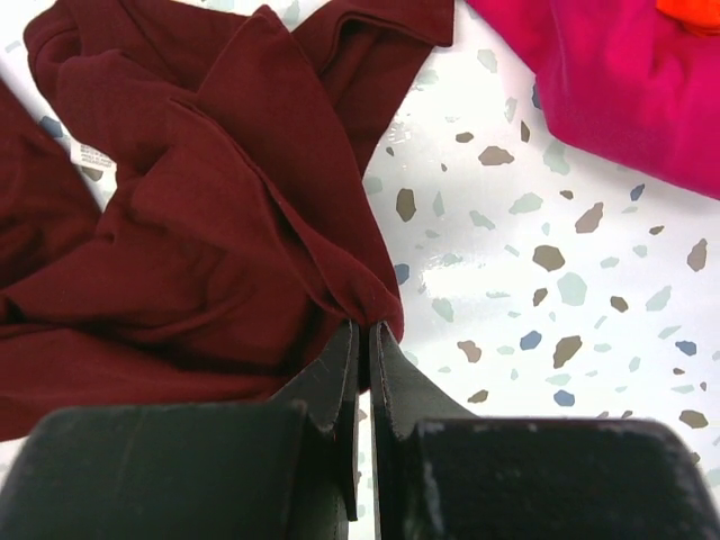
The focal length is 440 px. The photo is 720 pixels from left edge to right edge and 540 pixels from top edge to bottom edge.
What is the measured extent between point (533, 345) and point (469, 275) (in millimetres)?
68

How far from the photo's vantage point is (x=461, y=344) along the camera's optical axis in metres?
0.302

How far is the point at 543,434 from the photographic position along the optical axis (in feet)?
0.107

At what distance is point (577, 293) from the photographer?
0.289 meters

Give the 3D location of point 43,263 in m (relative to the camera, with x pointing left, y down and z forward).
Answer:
(0.213, -0.009, 0.286)

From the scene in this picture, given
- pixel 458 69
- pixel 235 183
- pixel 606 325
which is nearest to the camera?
pixel 235 183

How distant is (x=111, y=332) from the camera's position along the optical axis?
0.272 metres

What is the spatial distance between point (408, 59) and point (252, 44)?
88 mm

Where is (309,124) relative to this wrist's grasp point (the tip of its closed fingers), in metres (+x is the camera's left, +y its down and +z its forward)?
(0.030, -0.099, 0.085)

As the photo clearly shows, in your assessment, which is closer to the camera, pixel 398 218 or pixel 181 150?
pixel 181 150

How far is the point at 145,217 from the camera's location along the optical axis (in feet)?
0.854

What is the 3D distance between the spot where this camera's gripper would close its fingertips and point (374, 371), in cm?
4.9

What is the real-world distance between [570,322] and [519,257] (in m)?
0.058

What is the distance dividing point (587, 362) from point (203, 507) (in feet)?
1.046

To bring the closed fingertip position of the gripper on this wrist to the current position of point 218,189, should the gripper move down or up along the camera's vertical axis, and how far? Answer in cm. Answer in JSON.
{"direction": "up", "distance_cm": 6.4}

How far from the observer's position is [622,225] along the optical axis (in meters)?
0.277

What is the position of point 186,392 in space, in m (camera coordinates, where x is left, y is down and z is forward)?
(0.103, 0.065, 0.247)

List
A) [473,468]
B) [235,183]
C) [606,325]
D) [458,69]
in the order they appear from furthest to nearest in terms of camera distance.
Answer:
[606,325]
[458,69]
[235,183]
[473,468]

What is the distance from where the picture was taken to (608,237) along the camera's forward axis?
0.279 m

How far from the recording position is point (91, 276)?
10.53 inches

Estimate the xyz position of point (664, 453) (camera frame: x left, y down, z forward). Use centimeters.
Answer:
(-2.1, 1.3, 3.2)

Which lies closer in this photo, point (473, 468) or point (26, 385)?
point (473, 468)

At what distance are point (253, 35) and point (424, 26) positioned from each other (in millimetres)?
93

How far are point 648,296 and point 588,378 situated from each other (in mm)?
68

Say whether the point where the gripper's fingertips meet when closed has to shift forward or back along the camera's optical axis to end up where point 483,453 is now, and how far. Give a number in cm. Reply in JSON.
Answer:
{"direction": "back", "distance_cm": 11.8}

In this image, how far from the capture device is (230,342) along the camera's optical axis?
268 millimetres

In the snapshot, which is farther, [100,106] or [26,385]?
[26,385]
